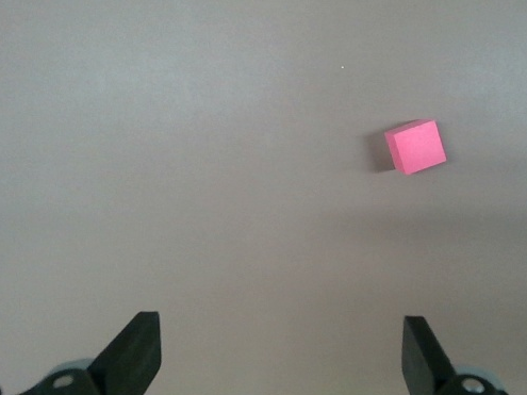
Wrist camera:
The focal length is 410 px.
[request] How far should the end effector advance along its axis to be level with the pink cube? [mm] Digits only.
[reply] 405
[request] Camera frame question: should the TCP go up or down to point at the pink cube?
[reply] up
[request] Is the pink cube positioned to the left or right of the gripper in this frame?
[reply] right
